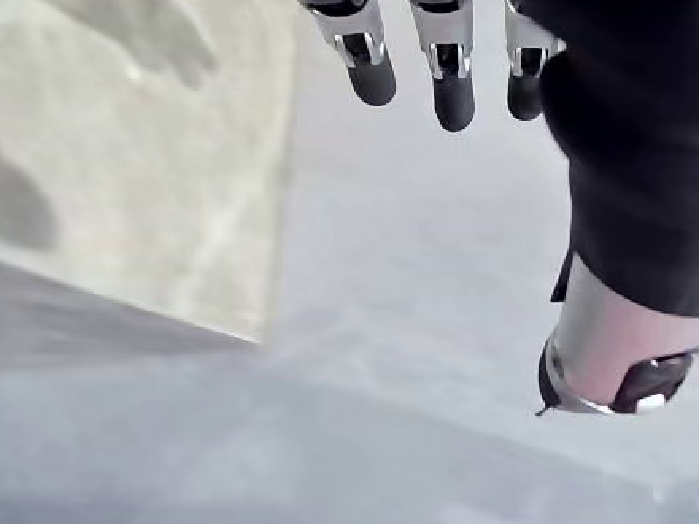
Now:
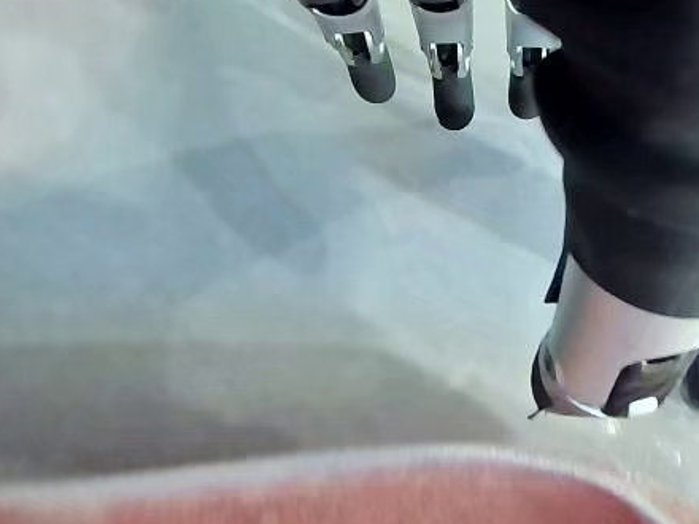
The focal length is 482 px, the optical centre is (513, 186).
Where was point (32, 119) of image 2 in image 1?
[250, 513]
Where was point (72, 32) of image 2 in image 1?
[266, 423]
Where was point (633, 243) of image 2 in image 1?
on the gripper
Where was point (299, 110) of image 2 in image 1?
[445, 447]
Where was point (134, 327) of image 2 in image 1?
out of view
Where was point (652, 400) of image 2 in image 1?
on the gripper
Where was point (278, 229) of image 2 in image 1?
out of view
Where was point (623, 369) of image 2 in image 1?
on the gripper
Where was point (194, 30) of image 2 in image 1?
[353, 394]
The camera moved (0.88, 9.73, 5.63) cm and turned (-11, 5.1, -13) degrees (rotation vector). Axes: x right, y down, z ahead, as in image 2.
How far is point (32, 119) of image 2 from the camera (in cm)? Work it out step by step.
In image 1: (250, 513)
Lens distortion: small
Without the rotation = (250, 513) rotated by (11, -5.1, 13) degrees = (164, 340)
Parallax in y = 340 − 119 = 221 px
Pixels from centre = 340 − 186 = 154 px
Depth = (focal length × move down − pixels from centre × move ahead) / parallax = (482 × 9.73 − 154 × 5.63) / 221 = (4689.86 − 867.02) / 221 = 3822.84 / 221 = 17.3 cm
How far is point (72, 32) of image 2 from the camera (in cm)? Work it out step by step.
In image 1: (266, 423)
Lens distortion: small
Without the rotation = (266, 423) rotated by (11, -5.1, 13) degrees = (190, 263)
Parallax in y = 263 − 32 = 231 px
Pixels from centre = 263 − 186 = 77 px
Depth = (focal length × move down − pixels from centre × move ahead) / parallax = (482 × 9.73 − 77 × 5.63) / 231 = (4689.86 − 433.51) / 231 = 4256.35 / 231 = 18.4 cm
